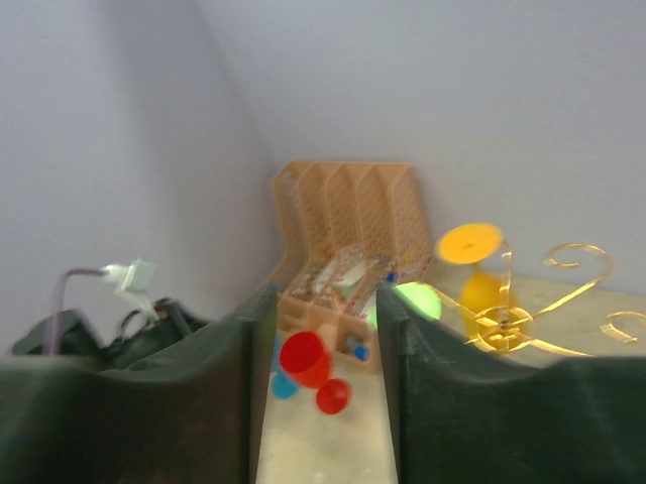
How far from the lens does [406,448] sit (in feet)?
0.338

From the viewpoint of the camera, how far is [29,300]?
2.048 ft

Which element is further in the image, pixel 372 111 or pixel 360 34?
pixel 372 111

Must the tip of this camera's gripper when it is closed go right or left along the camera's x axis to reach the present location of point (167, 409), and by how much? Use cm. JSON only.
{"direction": "left", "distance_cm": 2.1}

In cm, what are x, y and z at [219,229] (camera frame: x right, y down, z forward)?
(-24.7, -4.0, 88.8)

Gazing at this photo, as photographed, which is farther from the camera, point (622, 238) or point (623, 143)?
point (622, 238)

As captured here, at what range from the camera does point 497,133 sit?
0.642m

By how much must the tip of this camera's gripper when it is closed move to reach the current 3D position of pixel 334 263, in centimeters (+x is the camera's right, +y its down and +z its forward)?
(1.3, 2.4, 81.5)

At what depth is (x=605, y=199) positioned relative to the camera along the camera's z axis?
0.619m

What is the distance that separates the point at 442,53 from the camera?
1.971 feet

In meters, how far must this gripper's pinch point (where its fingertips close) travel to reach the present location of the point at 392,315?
0.034

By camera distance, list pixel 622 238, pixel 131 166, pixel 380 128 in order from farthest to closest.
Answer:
pixel 380 128 → pixel 131 166 → pixel 622 238

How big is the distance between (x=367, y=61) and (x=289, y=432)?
687 millimetres

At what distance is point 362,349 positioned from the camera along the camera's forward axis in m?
0.772

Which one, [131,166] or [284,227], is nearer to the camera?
[131,166]

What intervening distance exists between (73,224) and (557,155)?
0.792 metres

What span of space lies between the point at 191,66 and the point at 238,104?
0.130 m

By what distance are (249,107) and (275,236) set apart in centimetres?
32.1

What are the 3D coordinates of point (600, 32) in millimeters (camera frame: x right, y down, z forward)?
(328, -261, 475)

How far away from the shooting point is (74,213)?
2.144 feet

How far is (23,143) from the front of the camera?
0.584m

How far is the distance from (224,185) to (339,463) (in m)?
0.601

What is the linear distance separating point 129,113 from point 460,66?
56.2 cm

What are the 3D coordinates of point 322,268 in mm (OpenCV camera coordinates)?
(-18, 52, 977)

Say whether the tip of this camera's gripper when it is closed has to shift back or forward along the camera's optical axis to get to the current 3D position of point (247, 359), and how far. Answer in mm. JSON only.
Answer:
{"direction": "back", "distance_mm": 49}

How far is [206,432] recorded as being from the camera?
6.9cm

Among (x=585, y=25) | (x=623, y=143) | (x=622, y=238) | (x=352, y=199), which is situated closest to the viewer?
(x=585, y=25)
